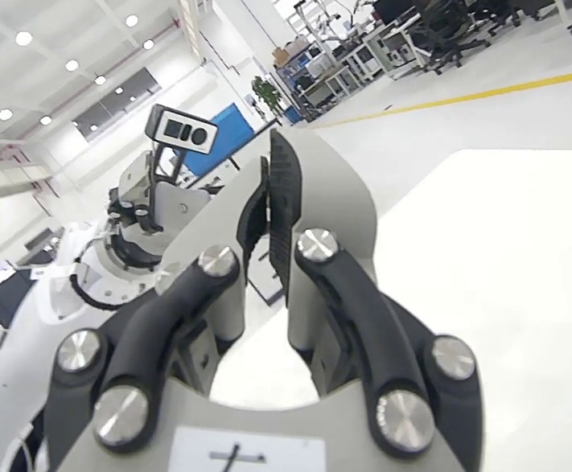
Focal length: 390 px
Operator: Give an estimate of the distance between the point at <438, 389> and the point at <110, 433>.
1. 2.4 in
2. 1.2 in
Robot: 1.
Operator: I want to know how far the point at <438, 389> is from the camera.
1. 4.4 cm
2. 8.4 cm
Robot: 2.
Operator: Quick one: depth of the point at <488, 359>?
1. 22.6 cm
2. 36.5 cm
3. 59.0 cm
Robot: 2.
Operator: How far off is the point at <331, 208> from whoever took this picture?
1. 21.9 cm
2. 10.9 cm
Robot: 2.
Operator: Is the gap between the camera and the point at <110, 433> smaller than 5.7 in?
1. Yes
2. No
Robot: 1.
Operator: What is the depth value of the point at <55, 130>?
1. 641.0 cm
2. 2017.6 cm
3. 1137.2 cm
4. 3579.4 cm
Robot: 1.
